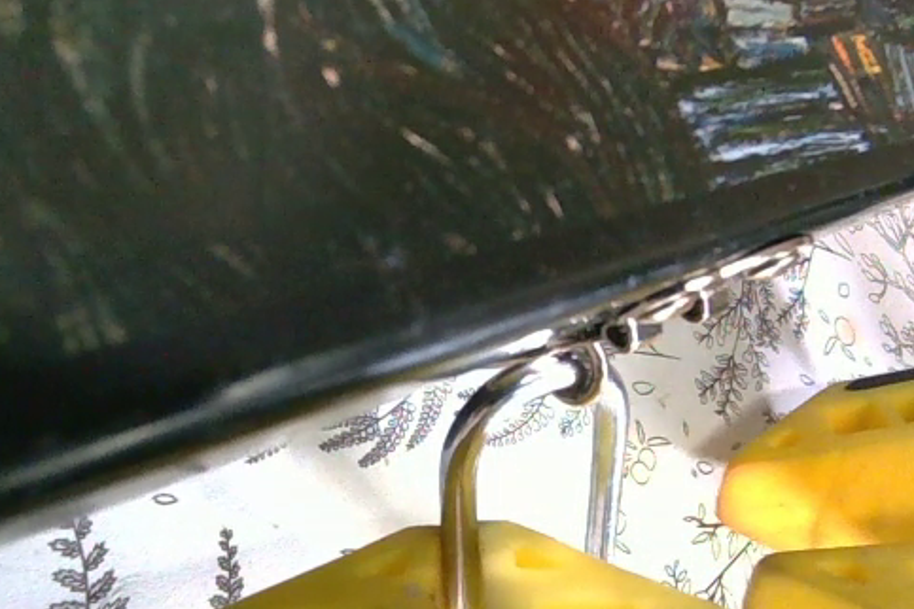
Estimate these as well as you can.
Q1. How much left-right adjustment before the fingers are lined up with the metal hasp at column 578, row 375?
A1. 0.5 inches right or so.

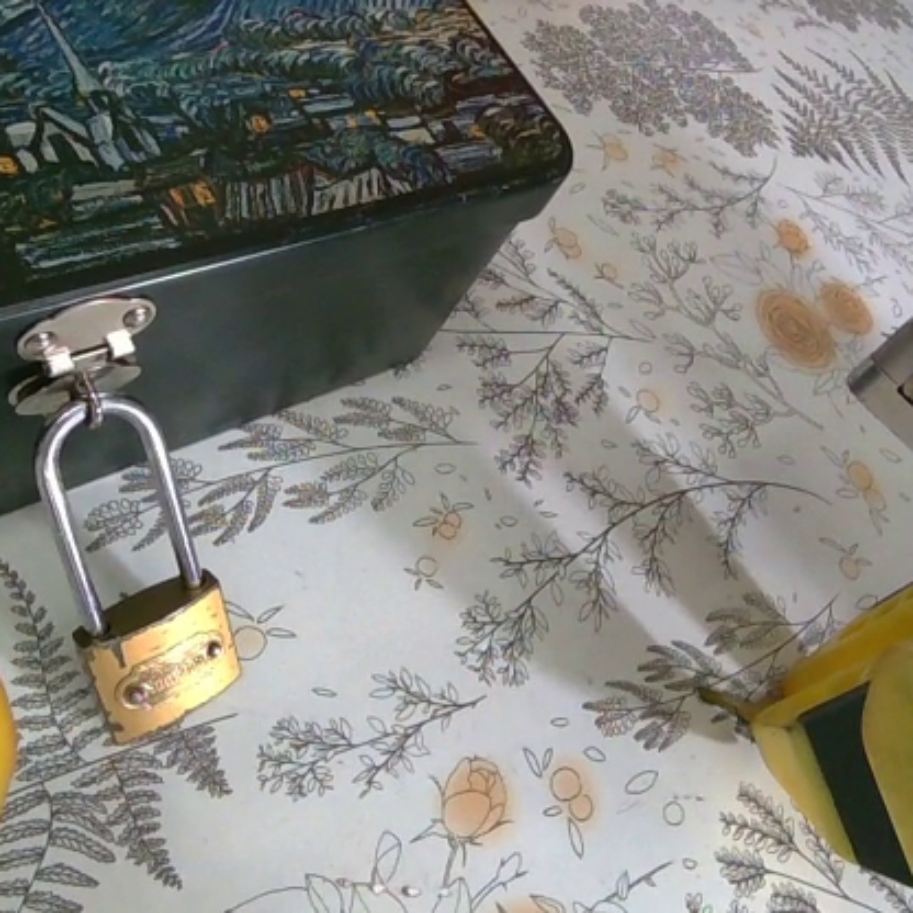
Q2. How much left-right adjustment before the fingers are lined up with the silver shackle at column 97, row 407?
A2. 2.3 inches left or so.

